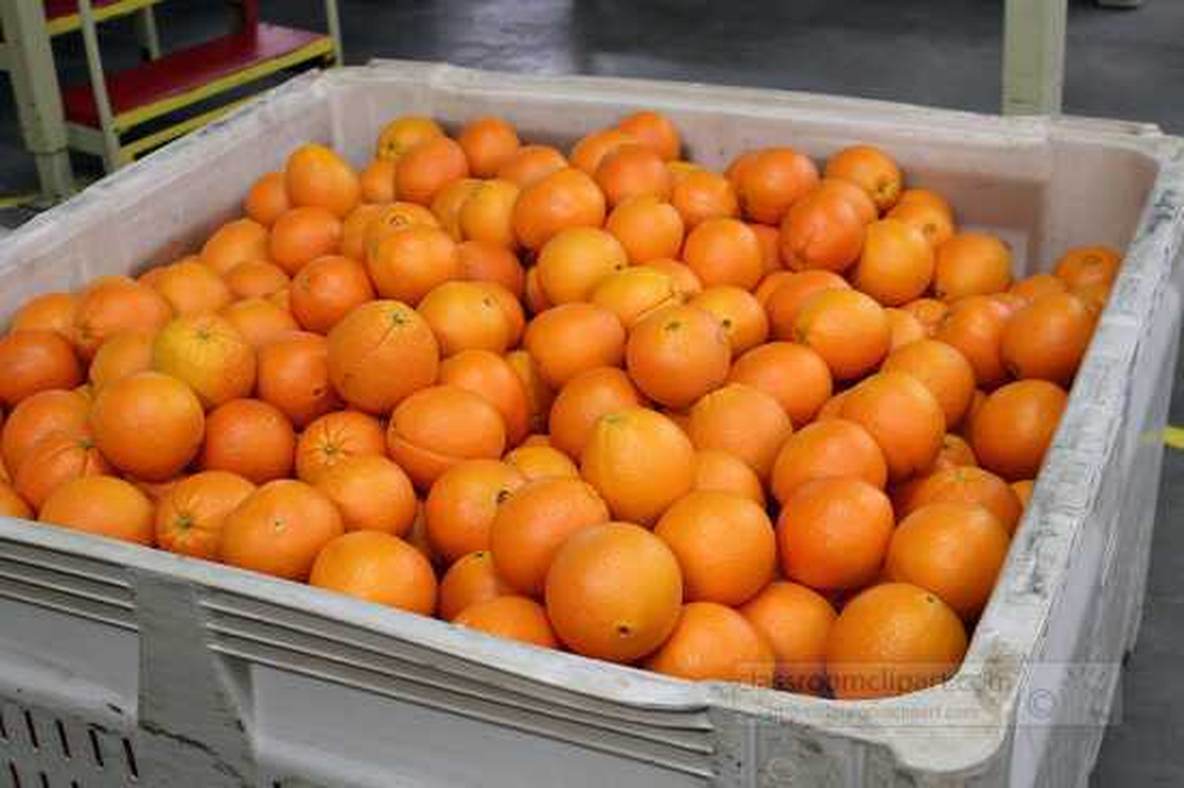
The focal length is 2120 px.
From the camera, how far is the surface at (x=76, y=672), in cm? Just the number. 129.2
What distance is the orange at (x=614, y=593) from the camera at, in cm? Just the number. 121.9
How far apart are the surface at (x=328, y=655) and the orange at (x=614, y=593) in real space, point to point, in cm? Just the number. 16.7
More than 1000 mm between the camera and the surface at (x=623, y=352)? yes
